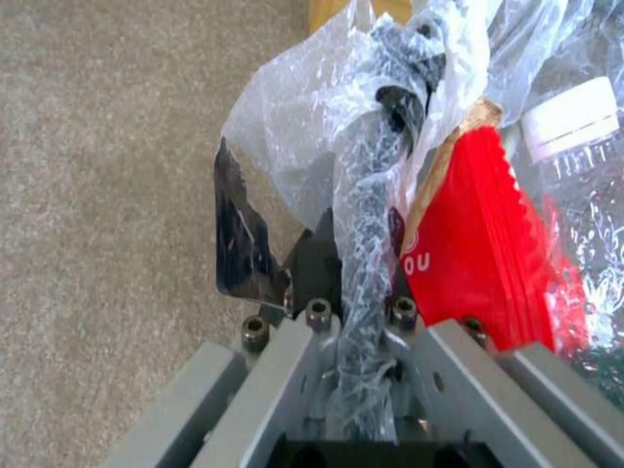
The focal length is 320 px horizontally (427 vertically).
the spot at pixel (x=125, y=377) depth value (centimeters) ... 29.2
depth of the spot at pixel (x=166, y=39) (centimeters) ... 36.9
the spot at pixel (x=126, y=368) distance to camera (centimeters) ... 29.4
